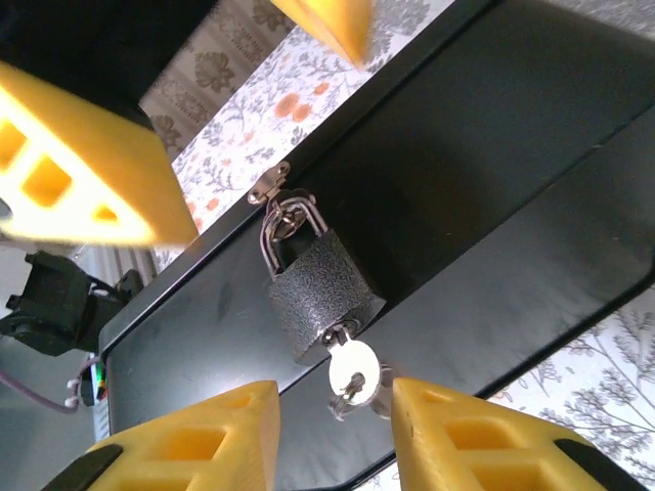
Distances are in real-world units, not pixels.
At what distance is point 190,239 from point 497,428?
7.4cm

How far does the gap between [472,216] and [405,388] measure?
5.9cm

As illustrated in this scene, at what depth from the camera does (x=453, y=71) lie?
13.9cm

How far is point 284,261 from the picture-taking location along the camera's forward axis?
5.61 inches

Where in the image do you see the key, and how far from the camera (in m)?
(354,365), 0.108 m

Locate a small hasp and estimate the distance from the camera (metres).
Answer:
(269, 185), 0.157 metres

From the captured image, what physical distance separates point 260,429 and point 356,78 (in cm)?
46.2

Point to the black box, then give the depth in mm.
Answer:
[491,153], 121 mm

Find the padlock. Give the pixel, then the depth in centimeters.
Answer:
(319, 302), 11.3 centimeters

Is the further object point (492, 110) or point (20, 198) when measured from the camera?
point (492, 110)

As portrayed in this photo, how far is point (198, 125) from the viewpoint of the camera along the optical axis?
0.709 metres

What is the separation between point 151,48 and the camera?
0.130m

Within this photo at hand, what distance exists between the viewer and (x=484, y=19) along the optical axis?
0.461ft

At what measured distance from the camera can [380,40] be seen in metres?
0.477

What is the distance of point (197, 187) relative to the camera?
569 millimetres

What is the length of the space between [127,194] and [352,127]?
9.2 centimetres

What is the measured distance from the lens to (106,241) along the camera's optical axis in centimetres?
8.8

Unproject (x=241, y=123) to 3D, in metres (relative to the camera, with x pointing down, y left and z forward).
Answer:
(-0.177, 0.130, 0.578)

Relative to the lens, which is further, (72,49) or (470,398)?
(72,49)

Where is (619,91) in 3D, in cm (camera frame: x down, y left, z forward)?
(-4.2, -7.9, 10.7)

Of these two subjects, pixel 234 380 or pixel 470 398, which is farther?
pixel 234 380
